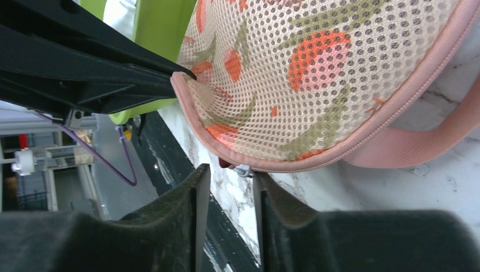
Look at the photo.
The bag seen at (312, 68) lies at roughly one hundred three millimetres from the camera.
The horizontal offset in the image from the tool tip to the bag is thirty-seven millimetres to the right.
